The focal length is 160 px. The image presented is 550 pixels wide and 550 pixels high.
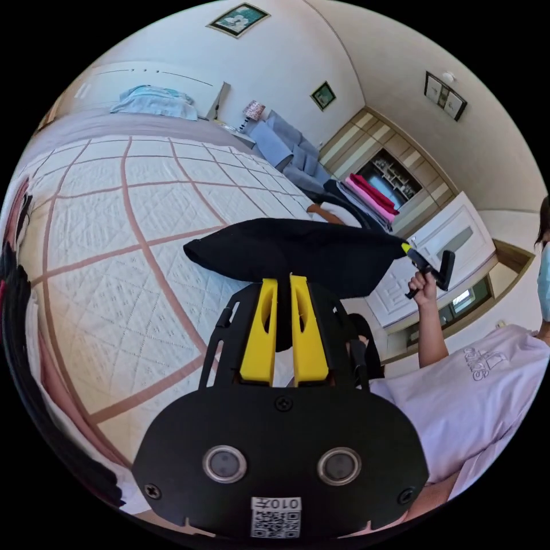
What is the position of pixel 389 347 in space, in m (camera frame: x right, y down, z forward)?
(1.839, 1.085, 2.109)

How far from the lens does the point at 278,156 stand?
5.274ft

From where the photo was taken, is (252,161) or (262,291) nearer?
(262,291)

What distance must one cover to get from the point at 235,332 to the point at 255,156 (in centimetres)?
123.3

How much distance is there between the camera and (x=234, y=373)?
6.1 cm

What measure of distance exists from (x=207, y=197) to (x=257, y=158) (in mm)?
844

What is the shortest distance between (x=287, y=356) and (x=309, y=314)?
0.213 metres

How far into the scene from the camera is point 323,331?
7.8 centimetres

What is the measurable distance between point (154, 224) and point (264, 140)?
2208 millimetres

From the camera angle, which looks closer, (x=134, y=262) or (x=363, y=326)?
(x=134, y=262)

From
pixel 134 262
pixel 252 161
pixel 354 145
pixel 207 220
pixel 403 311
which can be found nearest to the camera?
pixel 134 262

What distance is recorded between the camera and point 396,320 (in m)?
2.016

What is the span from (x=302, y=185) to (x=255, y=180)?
2.183m

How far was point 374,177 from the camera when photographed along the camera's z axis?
3041 mm

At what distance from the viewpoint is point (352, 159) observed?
9.472ft

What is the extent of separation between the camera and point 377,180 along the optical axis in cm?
303.5

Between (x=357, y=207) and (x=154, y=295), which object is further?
(x=357, y=207)

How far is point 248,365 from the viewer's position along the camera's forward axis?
0.212 ft

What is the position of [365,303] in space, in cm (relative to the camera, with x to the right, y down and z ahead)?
(134.4, 34.4, 222.6)

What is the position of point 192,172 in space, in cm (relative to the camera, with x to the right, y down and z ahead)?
(-26.2, -33.7, 39.3)

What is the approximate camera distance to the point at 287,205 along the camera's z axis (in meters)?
0.664

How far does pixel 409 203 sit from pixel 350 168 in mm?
1575

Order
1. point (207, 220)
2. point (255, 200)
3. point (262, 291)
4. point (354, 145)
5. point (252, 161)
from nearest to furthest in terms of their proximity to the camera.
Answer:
point (262, 291) → point (207, 220) → point (255, 200) → point (252, 161) → point (354, 145)
